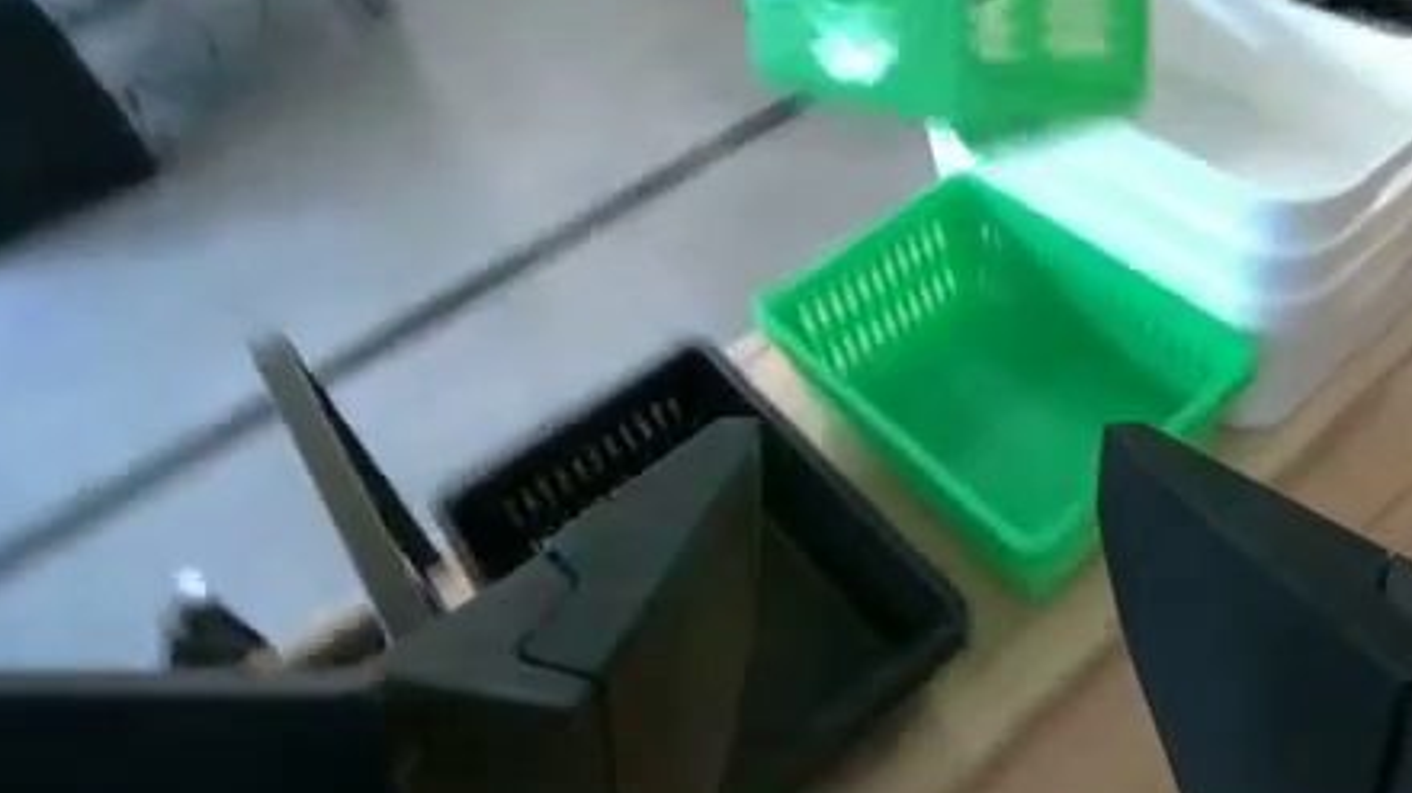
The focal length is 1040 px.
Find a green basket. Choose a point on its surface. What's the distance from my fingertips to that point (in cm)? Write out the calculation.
Where the fingertips would meet: pixel (951, 473), depth ~ 11.0 cm
Green basket: pixel (986, 341), depth ~ 47.4 cm
Ahead = object depth - fingertip depth = 47.4 - 11.0 = 36.4 cm
Right of the fingertips ~ 5.0 cm
Down from the fingertips ~ 0.4 cm
Straight-line distance = sqrt(ahead**2 + right**2 + down**2) = sqrt(36.4**2 + 5.0**2 + 0.4**2) = 36.7 cm
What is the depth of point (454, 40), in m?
2.676
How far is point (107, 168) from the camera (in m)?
2.430
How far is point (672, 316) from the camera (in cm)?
186.7
